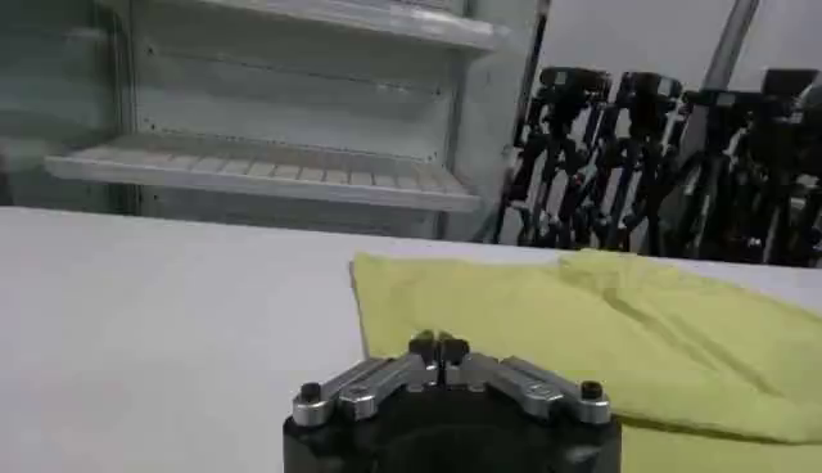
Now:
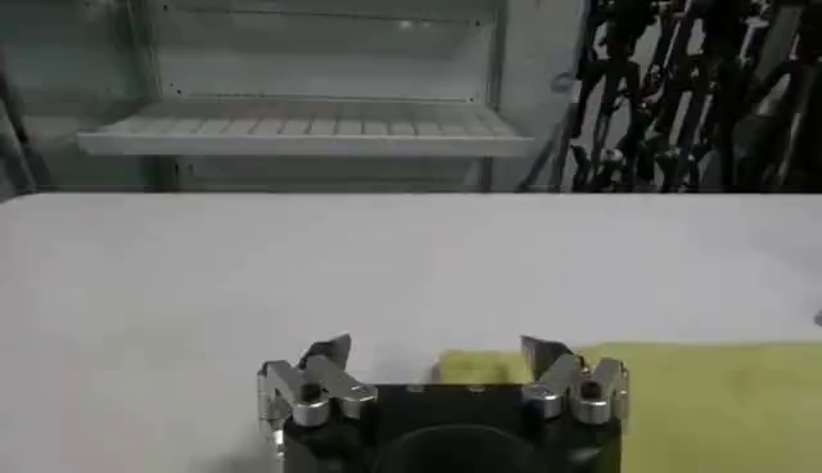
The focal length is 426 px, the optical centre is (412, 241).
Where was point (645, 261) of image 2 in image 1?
[537, 303]
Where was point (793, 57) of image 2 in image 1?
[703, 148]
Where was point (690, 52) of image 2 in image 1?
[618, 135]
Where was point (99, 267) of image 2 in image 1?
[60, 275]
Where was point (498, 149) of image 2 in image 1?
[449, 205]
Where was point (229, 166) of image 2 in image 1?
[193, 200]
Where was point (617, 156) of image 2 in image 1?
[554, 219]
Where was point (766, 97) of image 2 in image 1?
[687, 179]
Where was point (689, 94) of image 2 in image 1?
[619, 171]
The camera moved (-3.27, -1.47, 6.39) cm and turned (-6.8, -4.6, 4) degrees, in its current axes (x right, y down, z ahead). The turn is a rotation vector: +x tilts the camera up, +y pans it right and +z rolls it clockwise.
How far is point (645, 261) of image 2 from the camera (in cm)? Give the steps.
In image 1: (537, 303)
Lens distortion: small
Without the rotation = (537, 303) rotated by (6.8, 4.6, -4) degrees = (576, 243)
Parallax in x = 576 − 645 = -69 px
Pixels from centre = 576 − 412 = 164 px
Depth = (focal length × move right − pixels from centre × move ahead) / parallax = (426 × (-3.27) − 164 × 6.39) / (-69) = (-1393.02 − 1047.96) / (-69) = -2440.98 / (-69) = 35.4 cm
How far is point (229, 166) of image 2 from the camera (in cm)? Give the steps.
In image 1: (193, 200)
Lens distortion: small
Without the rotation = (193, 200) rotated by (6.8, 4.6, -4) degrees = (228, 165)
Parallax in x = 228 − 229 = -1 px, too small to triangulate
Depth ≈ 116.0 cm
